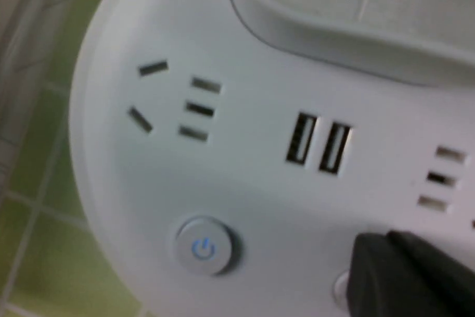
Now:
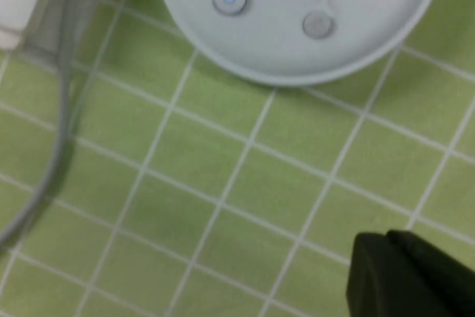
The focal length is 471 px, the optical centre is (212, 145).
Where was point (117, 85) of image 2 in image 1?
out of view
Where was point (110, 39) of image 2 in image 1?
[25, 256]
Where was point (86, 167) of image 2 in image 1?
out of view
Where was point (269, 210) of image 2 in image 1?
out of view
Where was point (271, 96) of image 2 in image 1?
out of view
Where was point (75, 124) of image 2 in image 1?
out of view
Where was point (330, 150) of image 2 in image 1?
out of view
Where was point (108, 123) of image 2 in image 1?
out of view
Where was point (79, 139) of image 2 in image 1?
out of view
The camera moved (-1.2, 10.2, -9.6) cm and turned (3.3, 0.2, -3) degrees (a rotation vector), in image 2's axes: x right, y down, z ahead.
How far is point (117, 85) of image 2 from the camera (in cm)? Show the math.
Same point in image 1: out of view, so can't triangulate
Depth by eye ≈ 26.0 cm
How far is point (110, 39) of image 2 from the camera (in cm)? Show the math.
Same point in image 1: (25, 256)
Lens distortion: small
Corrected for the turn = (25, 256) rotated by (-3.3, -0.2, 3) degrees = (14, 275)
Shift in y = 275 − 39 = 236 px
Pixels from centre = 275 − 145 = 130 px
Depth = (focal length × move down − pixels from centre × move ahead) / shift = (471 × 10.2 − 130 × (-9.6)) / 236 = (4804.2 − (-1248)) / 236 = 6052.2 / 236 = 25.6 cm
